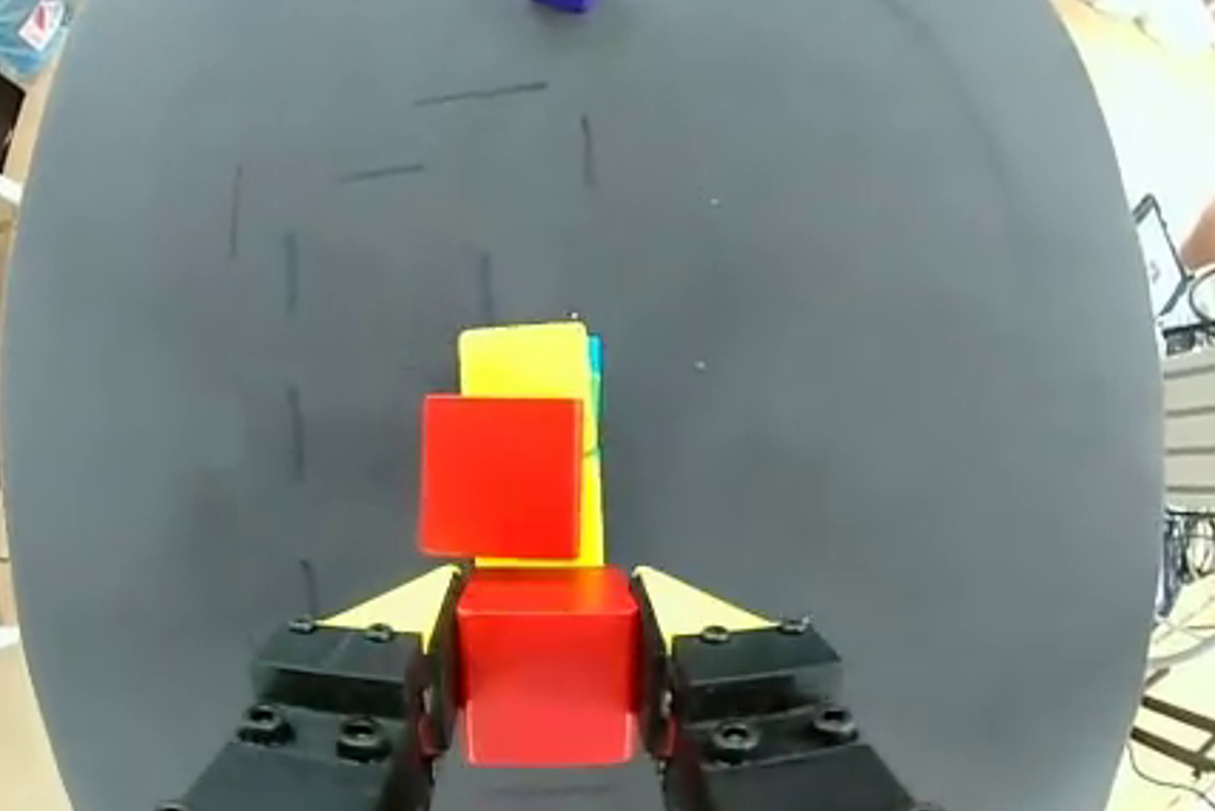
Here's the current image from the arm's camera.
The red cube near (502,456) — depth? Approximately 10.8 cm.
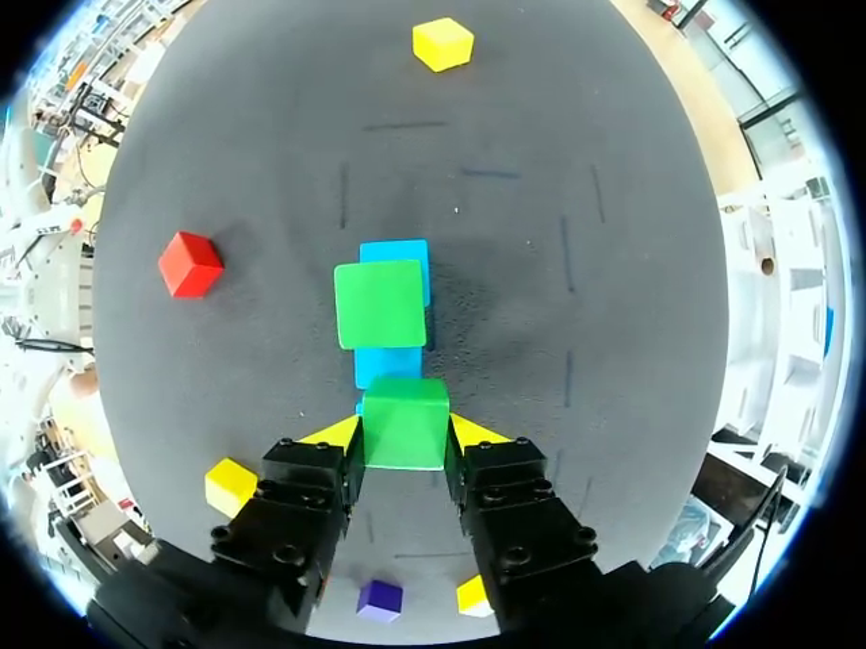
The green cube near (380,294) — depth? Approximately 9.6 cm.
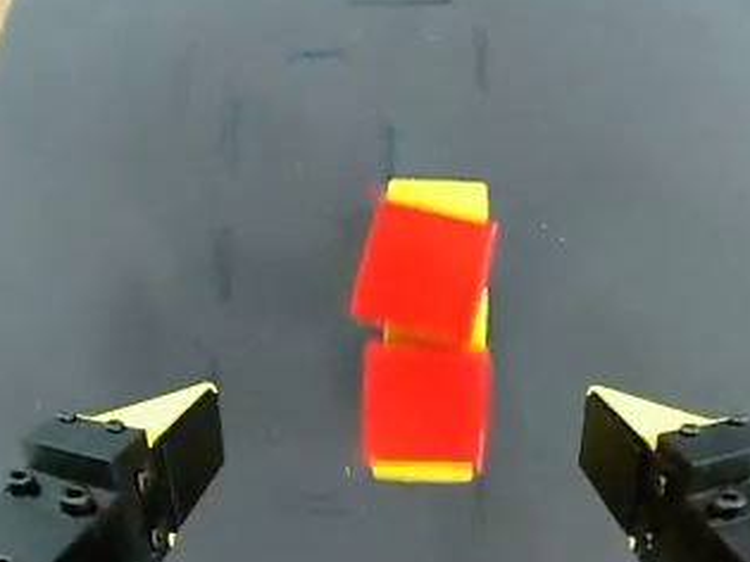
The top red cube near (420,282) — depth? Approximately 11.6 cm.
